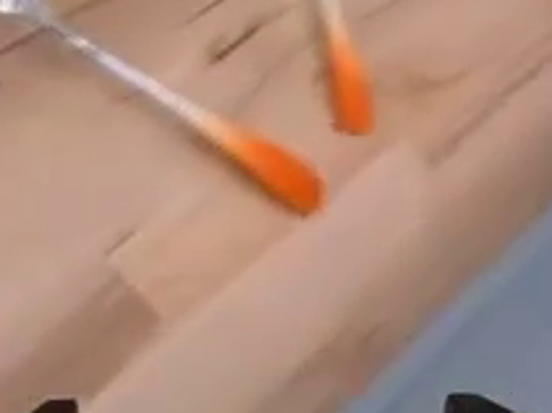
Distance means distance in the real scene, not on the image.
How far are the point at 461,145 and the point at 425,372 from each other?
0.396 ft

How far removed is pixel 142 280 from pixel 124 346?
0.028 m

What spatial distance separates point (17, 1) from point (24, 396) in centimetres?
16.1

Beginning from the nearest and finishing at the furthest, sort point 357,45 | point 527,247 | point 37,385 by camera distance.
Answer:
point 37,385 < point 527,247 < point 357,45

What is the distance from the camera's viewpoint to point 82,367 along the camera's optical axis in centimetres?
30.4

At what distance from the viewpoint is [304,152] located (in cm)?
38.0

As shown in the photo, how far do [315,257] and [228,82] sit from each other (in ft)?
0.285

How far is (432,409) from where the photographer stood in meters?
0.350

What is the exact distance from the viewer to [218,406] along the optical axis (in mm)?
318

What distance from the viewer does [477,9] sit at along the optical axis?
0.458 meters

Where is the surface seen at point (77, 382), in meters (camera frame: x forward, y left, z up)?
(0.301, 0.073, -0.065)

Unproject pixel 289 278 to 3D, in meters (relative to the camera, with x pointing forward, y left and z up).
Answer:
(0.352, -0.004, -0.030)

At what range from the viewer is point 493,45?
45.2 cm

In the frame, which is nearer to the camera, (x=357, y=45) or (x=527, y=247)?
(x=527, y=247)

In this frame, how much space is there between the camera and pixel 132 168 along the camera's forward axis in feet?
1.131

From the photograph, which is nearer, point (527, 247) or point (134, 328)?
point (134, 328)

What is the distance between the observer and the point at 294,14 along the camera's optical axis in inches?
16.14

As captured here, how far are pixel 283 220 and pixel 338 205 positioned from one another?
28 mm

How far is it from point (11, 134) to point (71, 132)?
0.96 inches

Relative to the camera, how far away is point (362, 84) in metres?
0.400

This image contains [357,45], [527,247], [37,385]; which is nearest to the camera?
[37,385]

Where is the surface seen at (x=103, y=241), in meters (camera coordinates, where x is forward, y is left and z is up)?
(0.327, 0.068, -0.014)
